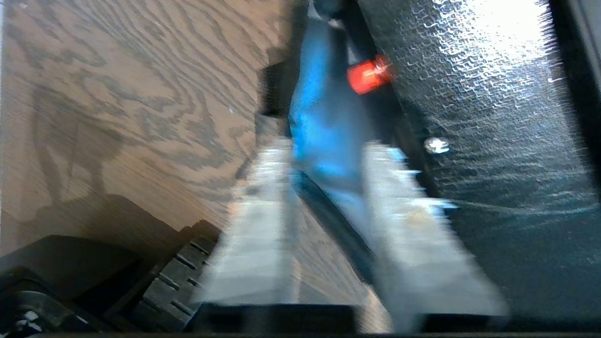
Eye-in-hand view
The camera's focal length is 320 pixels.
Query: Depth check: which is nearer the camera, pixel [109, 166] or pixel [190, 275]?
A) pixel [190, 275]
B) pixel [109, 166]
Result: A
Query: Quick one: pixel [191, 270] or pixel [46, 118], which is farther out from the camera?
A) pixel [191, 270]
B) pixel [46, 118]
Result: B
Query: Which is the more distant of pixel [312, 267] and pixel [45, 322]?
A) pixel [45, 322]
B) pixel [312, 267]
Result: B
